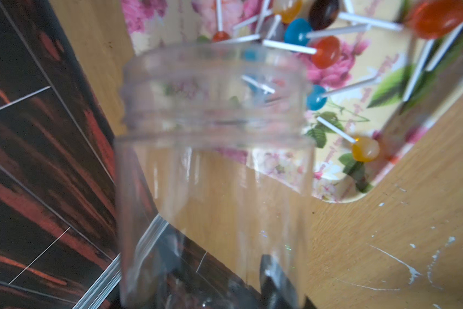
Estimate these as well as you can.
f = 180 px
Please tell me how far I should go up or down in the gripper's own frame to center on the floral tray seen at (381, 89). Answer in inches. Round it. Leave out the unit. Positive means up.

+3

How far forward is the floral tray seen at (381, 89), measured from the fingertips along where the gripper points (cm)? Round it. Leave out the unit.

5

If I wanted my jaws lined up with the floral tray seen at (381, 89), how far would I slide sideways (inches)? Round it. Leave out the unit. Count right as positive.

+4

